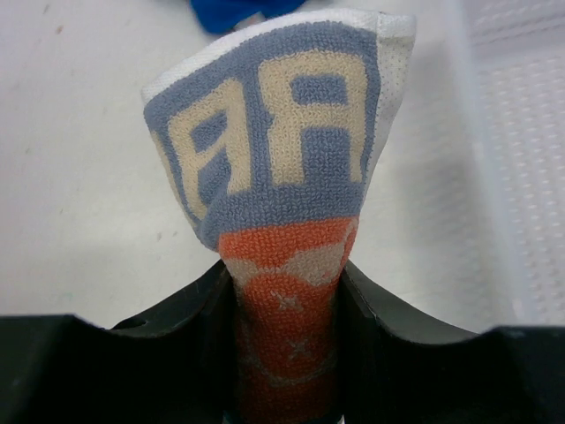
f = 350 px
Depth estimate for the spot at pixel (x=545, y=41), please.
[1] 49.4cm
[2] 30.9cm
2
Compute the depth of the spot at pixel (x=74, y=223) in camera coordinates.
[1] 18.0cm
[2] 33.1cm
2
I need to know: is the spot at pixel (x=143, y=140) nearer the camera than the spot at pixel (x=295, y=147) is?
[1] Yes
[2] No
2
